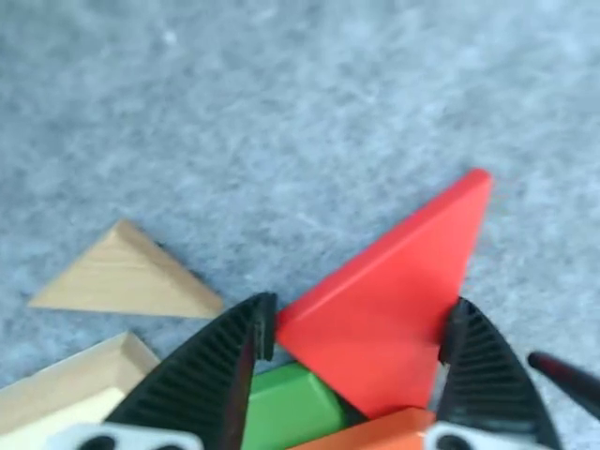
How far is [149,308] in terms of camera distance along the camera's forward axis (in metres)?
0.10

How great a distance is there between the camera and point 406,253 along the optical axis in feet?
0.33

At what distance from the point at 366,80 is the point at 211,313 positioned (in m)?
0.07

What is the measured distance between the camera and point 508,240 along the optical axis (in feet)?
0.36

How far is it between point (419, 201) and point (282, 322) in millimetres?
46

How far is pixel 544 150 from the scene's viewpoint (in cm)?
10.0

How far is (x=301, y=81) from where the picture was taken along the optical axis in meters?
0.09

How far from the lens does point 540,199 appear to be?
0.10 metres

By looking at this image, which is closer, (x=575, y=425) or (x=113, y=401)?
(x=113, y=401)

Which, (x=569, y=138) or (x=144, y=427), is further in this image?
(x=569, y=138)

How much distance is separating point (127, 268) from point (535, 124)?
0.328 feet

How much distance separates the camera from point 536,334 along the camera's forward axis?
125mm

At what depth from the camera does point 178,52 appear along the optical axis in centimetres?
8.7

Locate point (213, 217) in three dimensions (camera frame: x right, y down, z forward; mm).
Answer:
(-24, -2, 104)

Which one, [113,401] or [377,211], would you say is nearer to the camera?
[377,211]

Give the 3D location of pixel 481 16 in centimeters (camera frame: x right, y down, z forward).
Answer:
(3.5, -4.2, 8.6)

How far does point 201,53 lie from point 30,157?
4.6 centimetres

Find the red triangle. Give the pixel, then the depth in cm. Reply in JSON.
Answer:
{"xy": [403, 282], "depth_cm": 10.4}
